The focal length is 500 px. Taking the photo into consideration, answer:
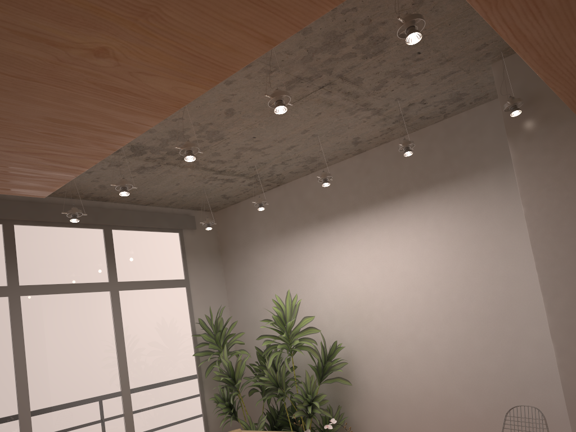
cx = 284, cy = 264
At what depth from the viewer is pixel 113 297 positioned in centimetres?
536

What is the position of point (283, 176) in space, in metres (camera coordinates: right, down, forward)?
(-0.01, -0.99, 5.60)

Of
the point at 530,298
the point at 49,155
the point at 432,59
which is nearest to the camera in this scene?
the point at 49,155

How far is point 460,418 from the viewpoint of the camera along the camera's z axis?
4.55m

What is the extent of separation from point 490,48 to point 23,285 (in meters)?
4.42

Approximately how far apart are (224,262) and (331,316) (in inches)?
72.6

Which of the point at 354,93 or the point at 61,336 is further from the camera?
the point at 61,336

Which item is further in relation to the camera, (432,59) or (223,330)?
(223,330)

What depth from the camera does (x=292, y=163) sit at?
5222 mm

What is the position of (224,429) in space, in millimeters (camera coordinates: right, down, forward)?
(-746, 2043, 6138)

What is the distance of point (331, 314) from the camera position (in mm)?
5499

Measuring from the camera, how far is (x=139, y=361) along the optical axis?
17.9ft

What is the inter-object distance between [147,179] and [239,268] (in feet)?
6.15

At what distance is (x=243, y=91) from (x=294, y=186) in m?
2.39

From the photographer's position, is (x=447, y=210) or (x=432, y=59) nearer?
(x=432, y=59)

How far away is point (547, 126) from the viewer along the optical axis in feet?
11.2

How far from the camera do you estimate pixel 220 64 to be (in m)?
1.64

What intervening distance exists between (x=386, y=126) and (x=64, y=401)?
13.2 ft

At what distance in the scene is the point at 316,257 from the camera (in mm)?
5625

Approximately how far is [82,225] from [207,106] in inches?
94.2

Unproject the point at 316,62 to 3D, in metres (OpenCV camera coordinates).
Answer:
(0.21, -1.32, 3.25)

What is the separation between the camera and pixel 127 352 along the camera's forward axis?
5366 millimetres

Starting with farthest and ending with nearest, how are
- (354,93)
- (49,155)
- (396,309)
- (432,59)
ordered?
1. (396,309)
2. (354,93)
3. (432,59)
4. (49,155)
